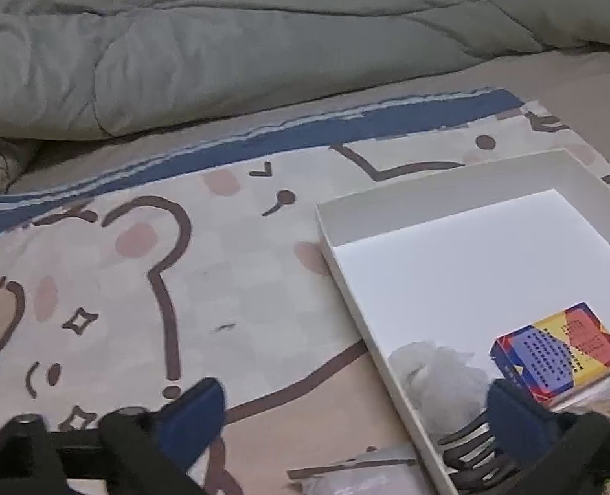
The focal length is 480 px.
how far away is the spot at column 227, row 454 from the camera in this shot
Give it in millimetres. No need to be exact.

300

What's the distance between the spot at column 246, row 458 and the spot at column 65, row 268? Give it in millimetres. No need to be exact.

266

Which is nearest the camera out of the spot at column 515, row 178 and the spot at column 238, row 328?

spot at column 238, row 328

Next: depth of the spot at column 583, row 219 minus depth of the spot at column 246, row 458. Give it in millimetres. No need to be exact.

135

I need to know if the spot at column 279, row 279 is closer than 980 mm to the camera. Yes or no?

Yes.

